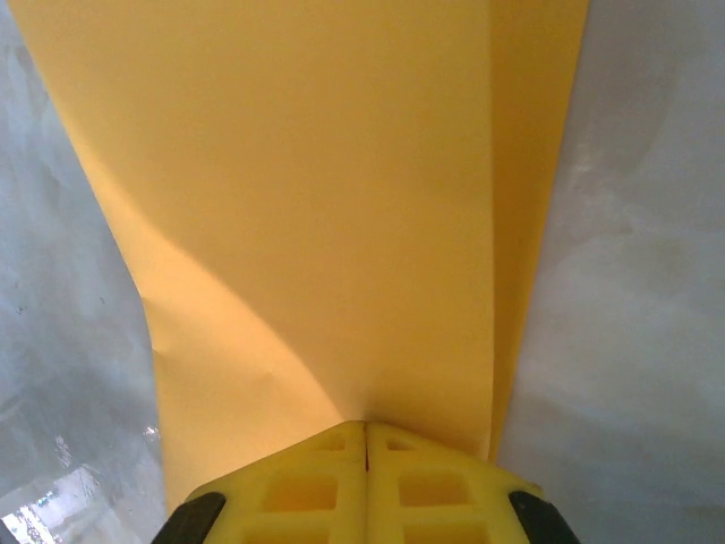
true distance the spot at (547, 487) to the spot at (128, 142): 12.0 cm.
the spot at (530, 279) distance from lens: 6.8 cm.
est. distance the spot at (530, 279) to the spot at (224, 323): 7.0 cm.
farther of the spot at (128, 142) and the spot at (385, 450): The spot at (128, 142).
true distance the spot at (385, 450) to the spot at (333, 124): 5.7 cm.
